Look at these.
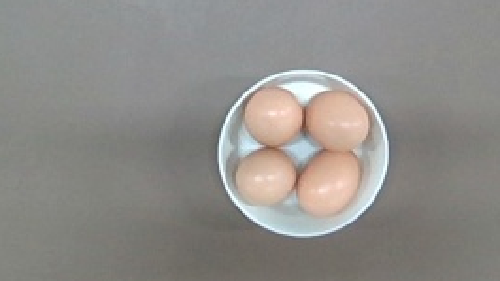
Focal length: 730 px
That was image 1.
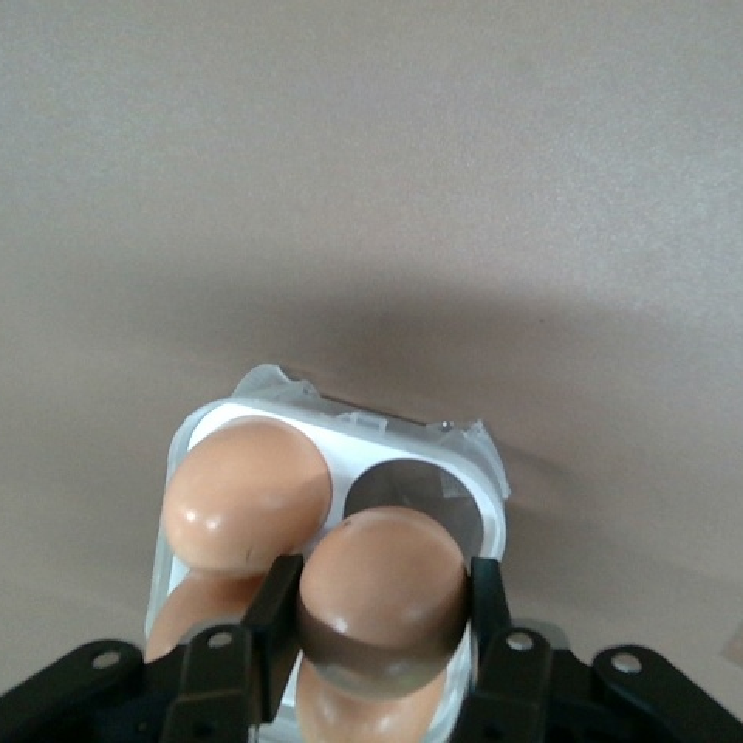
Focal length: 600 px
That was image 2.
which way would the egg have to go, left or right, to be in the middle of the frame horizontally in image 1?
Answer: left
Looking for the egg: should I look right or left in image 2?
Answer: left
